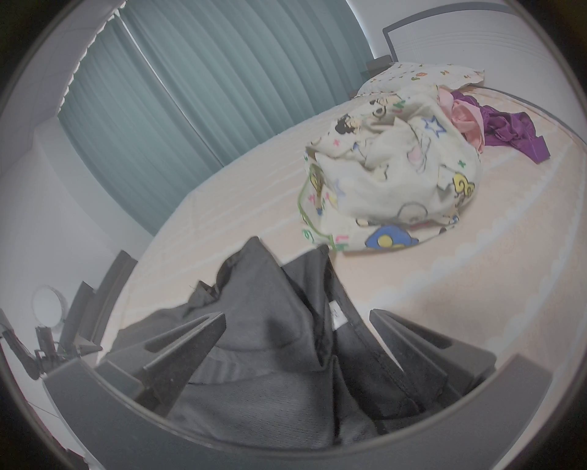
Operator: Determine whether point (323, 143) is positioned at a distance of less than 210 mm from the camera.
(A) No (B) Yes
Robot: (B) Yes
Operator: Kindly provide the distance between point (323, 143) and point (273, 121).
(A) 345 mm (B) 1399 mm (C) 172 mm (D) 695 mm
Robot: (B) 1399 mm
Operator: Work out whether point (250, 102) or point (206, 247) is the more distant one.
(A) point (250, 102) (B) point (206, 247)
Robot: (A) point (250, 102)
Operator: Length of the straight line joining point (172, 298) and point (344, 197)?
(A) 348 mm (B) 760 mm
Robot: (A) 348 mm
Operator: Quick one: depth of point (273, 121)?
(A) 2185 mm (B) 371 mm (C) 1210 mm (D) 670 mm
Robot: (C) 1210 mm
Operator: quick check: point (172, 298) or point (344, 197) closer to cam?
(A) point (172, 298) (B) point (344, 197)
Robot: (B) point (344, 197)
